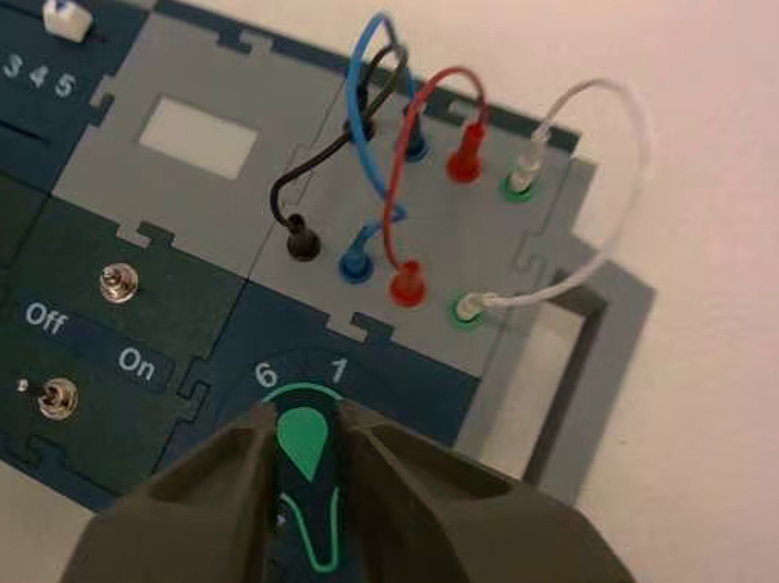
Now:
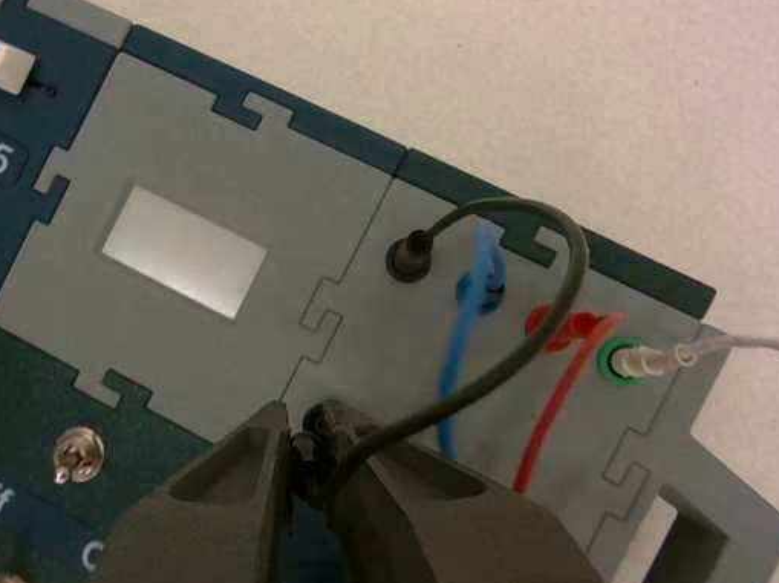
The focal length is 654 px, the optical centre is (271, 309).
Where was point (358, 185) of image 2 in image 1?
[321, 85]
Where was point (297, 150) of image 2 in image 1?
[278, 65]
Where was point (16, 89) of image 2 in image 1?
[79, 38]
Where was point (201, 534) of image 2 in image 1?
on the gripper
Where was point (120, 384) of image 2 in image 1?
[150, 232]
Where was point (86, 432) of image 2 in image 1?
[124, 267]
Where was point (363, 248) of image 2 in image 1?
[327, 124]
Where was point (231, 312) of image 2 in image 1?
[233, 175]
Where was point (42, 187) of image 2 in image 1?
[94, 102]
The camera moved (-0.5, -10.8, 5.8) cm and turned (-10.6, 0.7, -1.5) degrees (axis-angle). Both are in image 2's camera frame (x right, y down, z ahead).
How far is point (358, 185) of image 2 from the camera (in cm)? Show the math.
In image 1: (321, 85)
Lens distortion: small
With the camera's turn undone = (321, 85) rotated by (10.6, -0.7, 1.5) degrees = (325, -59)
Shift in y = -59 − 185 = -244 px
Pixels from centre = -59 − 309 = -368 px
Depth = (focal length × move down − pixels from centre × move ahead) / shift = (654 × (-10.8) − (-368) × 5.8) / (-244) = (-7063.2 − (-2134.4)) / (-244) = -4928.8 / (-244) = 20.2 cm
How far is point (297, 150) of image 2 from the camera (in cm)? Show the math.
In image 1: (278, 65)
Lens distortion: small
With the camera's turn undone = (278, 65) rotated by (10.6, -0.7, 1.5) degrees = (279, -85)
Shift in y = -85 − 150 = -235 px
Pixels from centre = -85 − 309 = -394 px
Depth = (focal length × move down − pixels from centre × move ahead) / shift = (654 × (-10.8) − (-394) × 5.8) / (-235) = (-7063.2 − (-2285.2)) / (-235) = -4778 / (-235) = 20.3 cm
